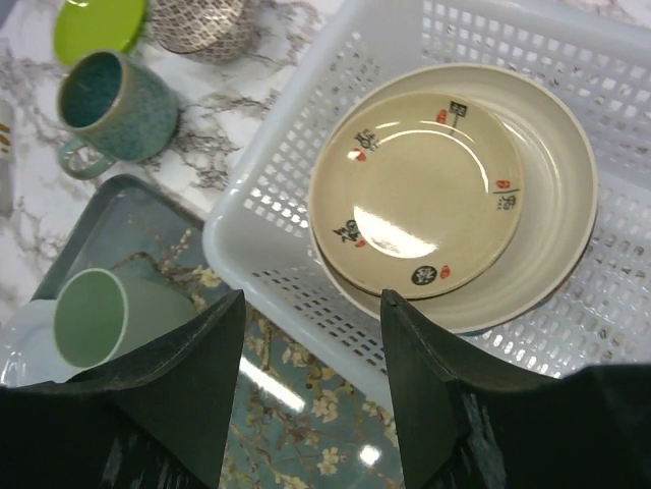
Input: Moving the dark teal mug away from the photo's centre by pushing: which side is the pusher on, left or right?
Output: right
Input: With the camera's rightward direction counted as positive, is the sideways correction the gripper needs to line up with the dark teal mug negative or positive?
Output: negative
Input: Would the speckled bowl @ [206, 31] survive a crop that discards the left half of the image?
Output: no
